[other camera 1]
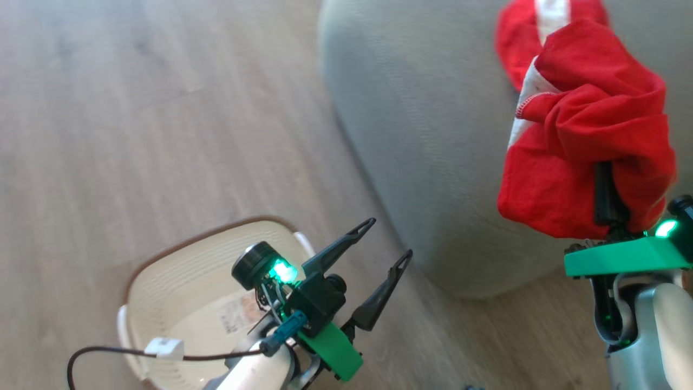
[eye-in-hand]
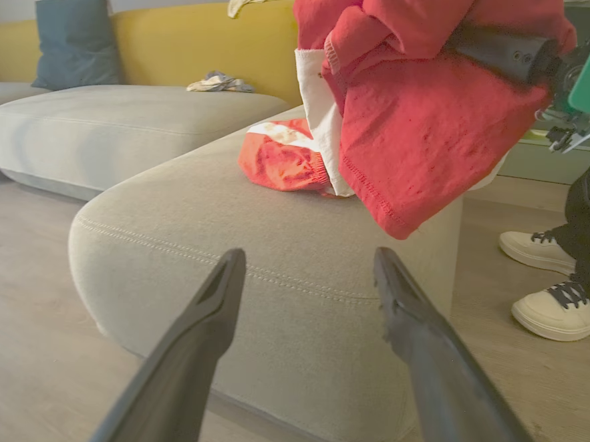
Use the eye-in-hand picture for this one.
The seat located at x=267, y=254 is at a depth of 15 inches.
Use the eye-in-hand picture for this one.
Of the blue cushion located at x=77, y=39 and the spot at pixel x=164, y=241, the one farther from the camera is the blue cushion located at x=77, y=39.
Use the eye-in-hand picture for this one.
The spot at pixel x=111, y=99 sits 45 inches from the camera.
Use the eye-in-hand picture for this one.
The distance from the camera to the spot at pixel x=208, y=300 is 3 inches.
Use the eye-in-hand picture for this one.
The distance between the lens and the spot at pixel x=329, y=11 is 9 inches.
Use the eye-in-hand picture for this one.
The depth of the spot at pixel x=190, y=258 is 16 inches.
